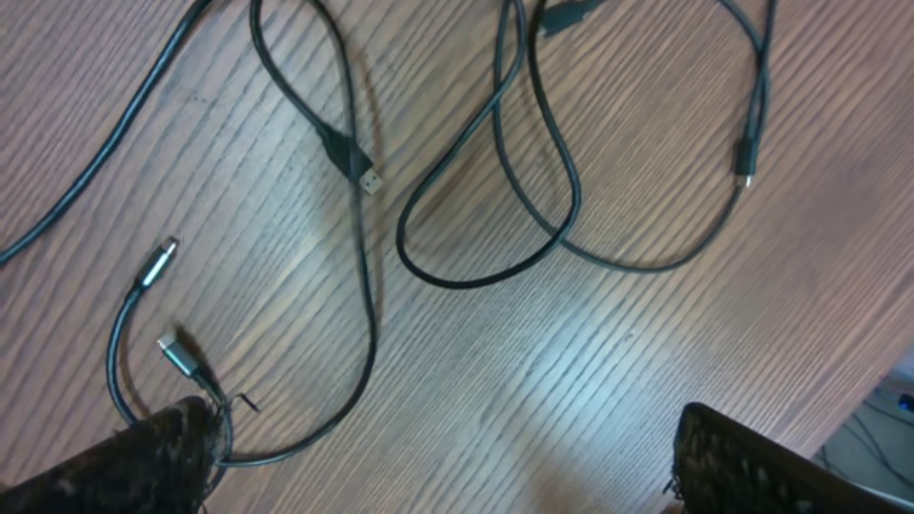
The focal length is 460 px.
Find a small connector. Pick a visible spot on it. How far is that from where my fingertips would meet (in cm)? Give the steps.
Where the fingertips would meet: pixel (451, 424), depth ≈ 9.5 cm
Small connector: pixel (157, 263), depth ≈ 26.5 cm
Forward = object depth - fingertip depth = 26.5 - 9.5 = 17.0 cm
Right of the fingertips ≈ -17.0 cm
Down from the fingertips ≈ -3.0 cm
Straight-line distance = √(forward² + right² + down²) = √(17.0² + (-17.0)² + (-3.0)²) = 24.2 cm
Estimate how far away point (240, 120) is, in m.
0.261
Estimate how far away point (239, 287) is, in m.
0.281
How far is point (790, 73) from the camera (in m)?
0.304
